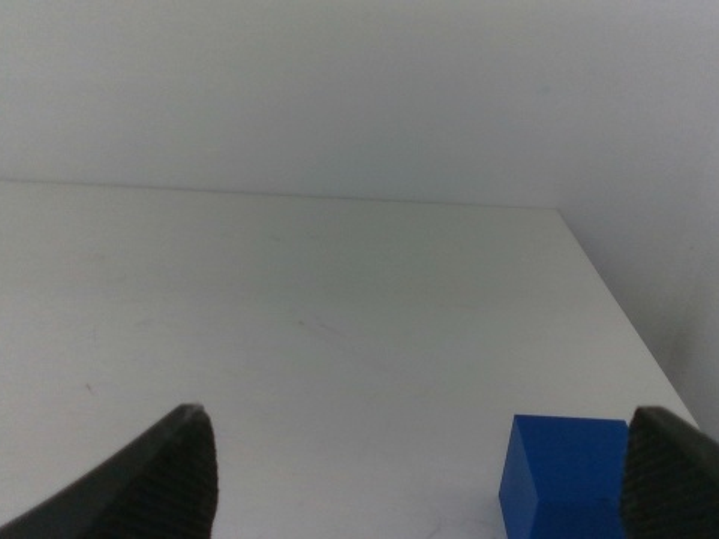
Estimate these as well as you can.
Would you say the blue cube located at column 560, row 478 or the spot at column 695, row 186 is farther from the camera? the spot at column 695, row 186
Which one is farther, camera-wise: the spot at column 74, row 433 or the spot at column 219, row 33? the spot at column 219, row 33
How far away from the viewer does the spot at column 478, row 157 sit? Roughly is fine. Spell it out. six hundred thirty-three millimetres
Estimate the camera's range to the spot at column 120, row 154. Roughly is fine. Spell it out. six hundred thirty-one millimetres
